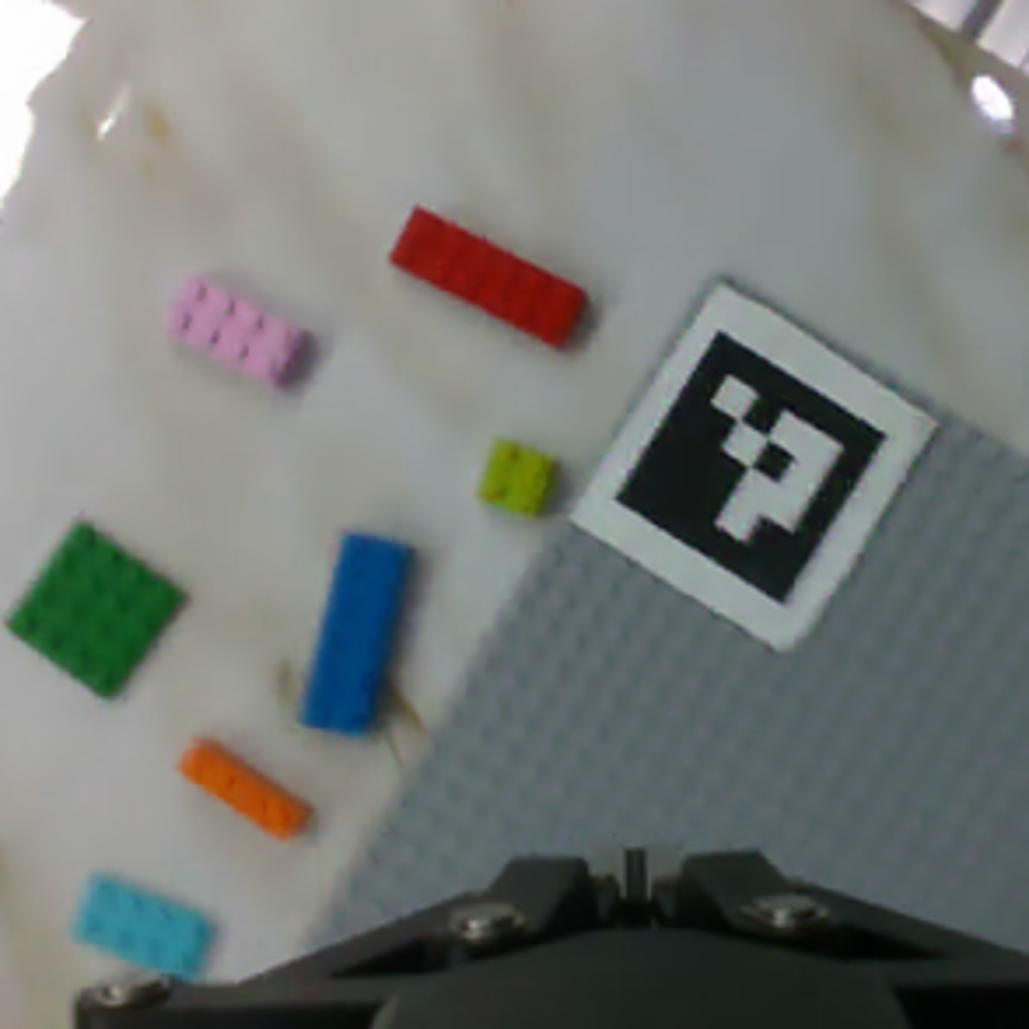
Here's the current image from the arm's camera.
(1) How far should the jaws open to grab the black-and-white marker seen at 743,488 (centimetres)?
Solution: 6.6 centimetres
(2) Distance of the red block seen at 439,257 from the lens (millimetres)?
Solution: 395 millimetres
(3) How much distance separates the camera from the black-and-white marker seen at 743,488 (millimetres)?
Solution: 397 millimetres
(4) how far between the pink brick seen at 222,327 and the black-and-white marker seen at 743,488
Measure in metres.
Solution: 0.136 metres
